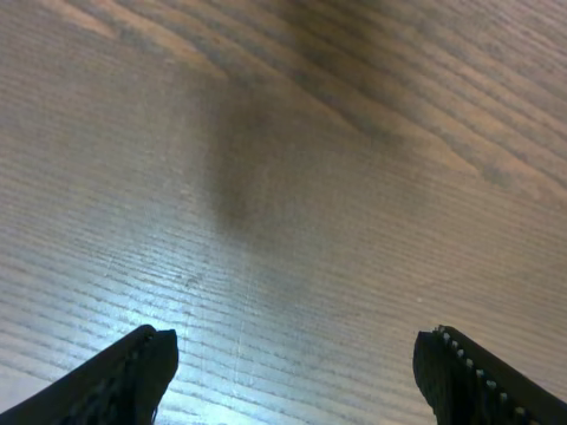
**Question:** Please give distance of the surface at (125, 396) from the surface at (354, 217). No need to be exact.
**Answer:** 162 millimetres

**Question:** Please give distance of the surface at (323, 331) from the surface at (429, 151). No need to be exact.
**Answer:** 123 millimetres

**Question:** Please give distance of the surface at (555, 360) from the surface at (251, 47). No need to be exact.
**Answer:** 276 millimetres

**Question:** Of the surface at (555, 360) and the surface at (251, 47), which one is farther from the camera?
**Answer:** The surface at (555, 360)

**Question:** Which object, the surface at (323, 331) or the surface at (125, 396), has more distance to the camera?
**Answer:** The surface at (323, 331)

